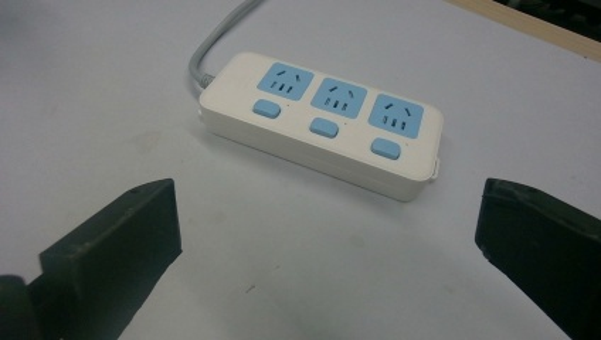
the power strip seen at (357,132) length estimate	6.5 inches
